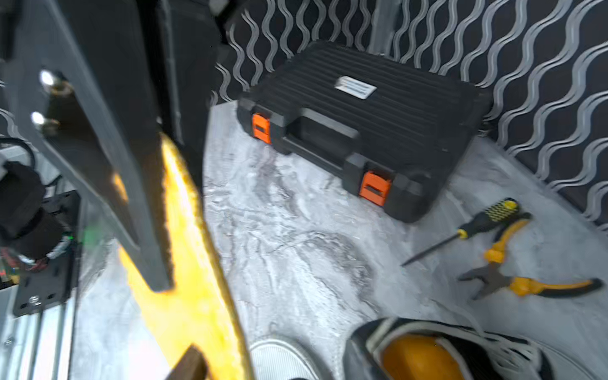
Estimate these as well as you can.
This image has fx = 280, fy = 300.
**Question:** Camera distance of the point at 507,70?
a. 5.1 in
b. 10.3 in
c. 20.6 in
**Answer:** c. 20.6 in

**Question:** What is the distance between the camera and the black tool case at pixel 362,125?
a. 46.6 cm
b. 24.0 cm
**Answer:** a. 46.6 cm

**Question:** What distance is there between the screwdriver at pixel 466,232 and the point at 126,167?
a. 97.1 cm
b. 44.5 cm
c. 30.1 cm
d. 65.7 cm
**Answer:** b. 44.5 cm

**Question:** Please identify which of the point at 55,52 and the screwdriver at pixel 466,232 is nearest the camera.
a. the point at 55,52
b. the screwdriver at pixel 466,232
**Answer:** a. the point at 55,52

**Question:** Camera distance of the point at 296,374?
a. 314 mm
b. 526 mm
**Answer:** a. 314 mm

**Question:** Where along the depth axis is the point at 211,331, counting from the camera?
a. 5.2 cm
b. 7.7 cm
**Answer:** b. 7.7 cm

